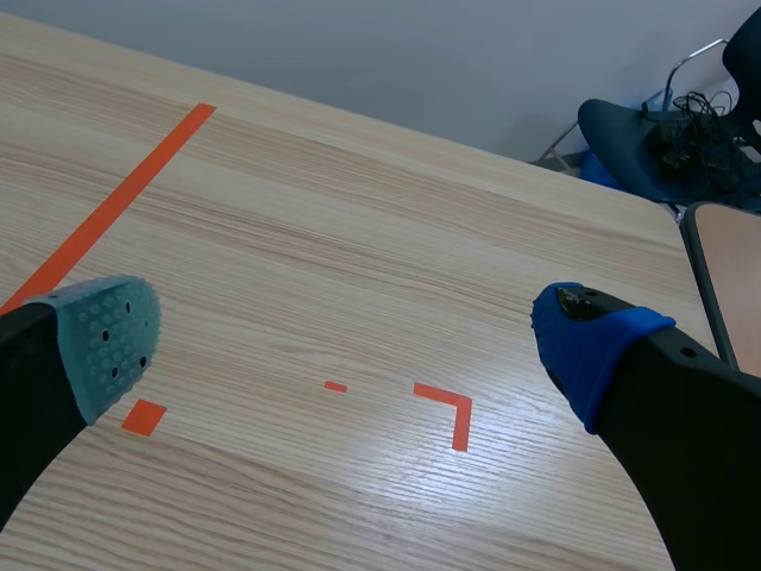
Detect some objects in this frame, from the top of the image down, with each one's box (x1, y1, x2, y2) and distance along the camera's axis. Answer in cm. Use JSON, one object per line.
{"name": "dark blue chair", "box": [578, 8, 761, 211], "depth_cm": 133.8}
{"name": "black cable bundle", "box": [643, 92, 761, 206], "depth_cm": 121.9}

